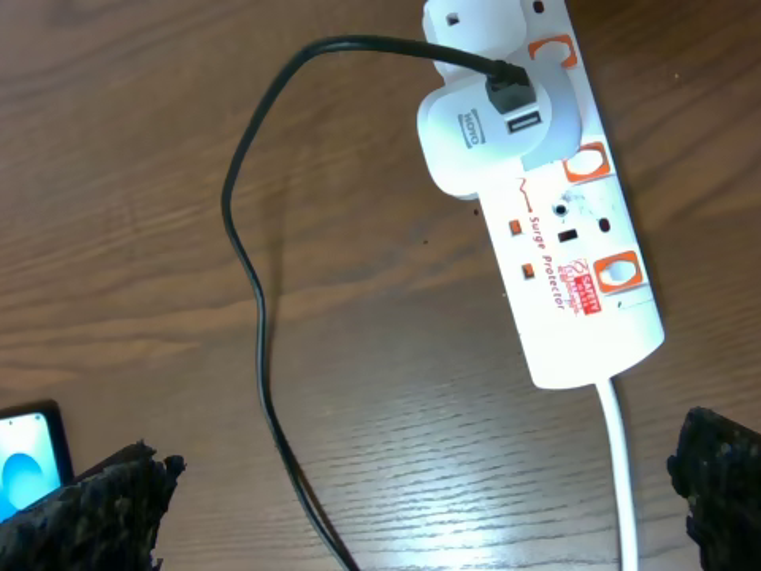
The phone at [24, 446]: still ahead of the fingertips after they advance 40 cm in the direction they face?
no
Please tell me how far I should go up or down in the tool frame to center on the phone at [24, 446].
down: 19.1 cm
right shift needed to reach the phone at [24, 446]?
no
